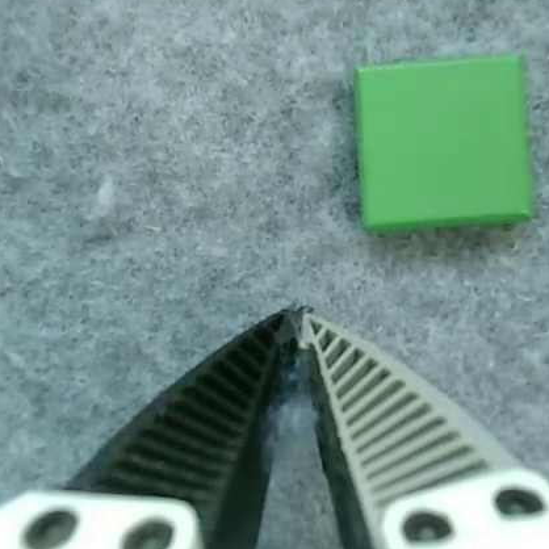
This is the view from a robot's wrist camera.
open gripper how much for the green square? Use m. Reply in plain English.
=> roughly 0.034 m
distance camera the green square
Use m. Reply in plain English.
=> It's about 0.122 m away.
